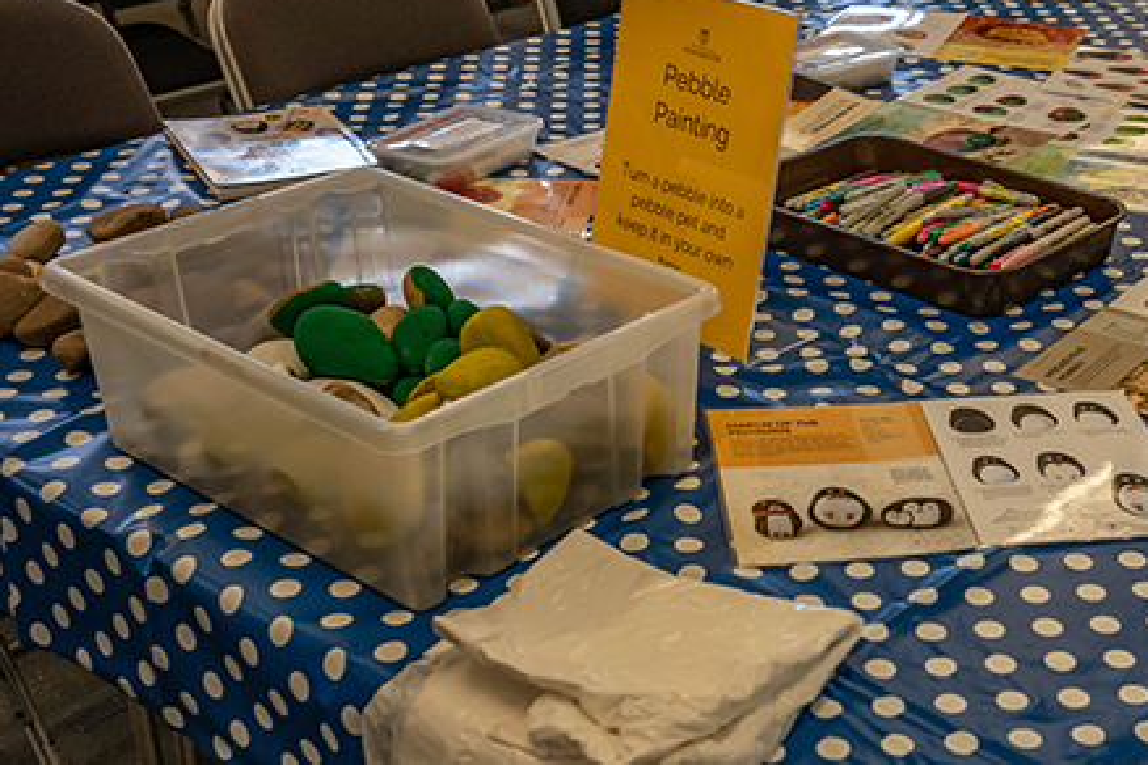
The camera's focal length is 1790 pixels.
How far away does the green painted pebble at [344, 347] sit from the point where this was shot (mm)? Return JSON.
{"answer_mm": 1219}

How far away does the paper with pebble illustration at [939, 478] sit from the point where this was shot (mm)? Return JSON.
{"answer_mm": 1268}

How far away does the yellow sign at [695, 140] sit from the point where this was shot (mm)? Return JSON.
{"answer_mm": 1375}

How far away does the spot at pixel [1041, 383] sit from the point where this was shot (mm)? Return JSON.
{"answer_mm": 1392}

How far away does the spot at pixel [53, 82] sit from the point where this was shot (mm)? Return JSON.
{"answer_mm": 1890}

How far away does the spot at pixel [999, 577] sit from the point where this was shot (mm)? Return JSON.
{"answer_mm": 1177}

